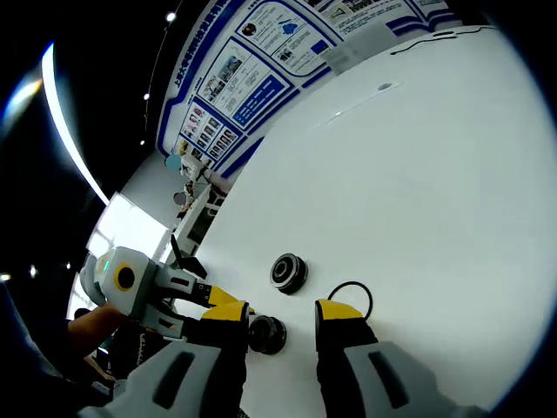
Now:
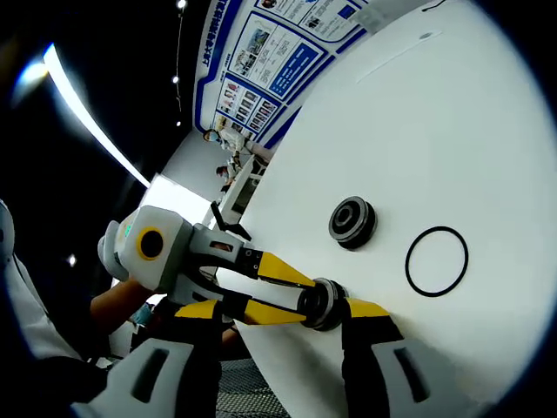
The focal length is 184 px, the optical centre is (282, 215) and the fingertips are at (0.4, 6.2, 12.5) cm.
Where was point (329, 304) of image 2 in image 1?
[269, 335]
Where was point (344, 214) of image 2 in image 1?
[280, 268]
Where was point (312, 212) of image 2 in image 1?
[256, 257]
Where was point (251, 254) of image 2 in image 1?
[202, 288]
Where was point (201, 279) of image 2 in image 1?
[164, 308]
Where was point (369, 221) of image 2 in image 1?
[300, 273]
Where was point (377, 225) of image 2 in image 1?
[307, 275]
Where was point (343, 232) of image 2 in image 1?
[280, 281]
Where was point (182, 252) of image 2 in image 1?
[149, 286]
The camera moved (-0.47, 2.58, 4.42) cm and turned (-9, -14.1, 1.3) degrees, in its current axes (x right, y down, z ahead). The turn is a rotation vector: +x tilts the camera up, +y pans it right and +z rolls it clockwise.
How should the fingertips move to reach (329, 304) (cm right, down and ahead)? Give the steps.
Match in image 1: (269, 335)
Lens distortion: too large to triangulate
Depth by eye ≈ 11.5 cm
Right of the camera ≈ 3.3 cm
Down from the camera ≈ 6.3 cm
From the fingertips = (right, down, depth) − fingertips = (3.3, 6.3, 11.5) − (0.4, 6.2, 12.5) = (2.9, 0.1, -1.0) cm
Is that point where the fingertips would close? maybe
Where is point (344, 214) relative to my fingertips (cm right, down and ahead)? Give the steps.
Match in image 1: (280, 268)
Lens distortion: too large to triangulate
Depth by eye ≈ 15.1 cm
Right of the camera ≈ 5.3 cm
Down from the camera ≈ -0.1 cm
From the fingertips = (right, down, depth) − fingertips = (5.3, -0.1, 15.1) − (0.4, 6.2, 12.5) = (4.9, -6.3, 2.6) cm
Is that point where the fingertips would close? no
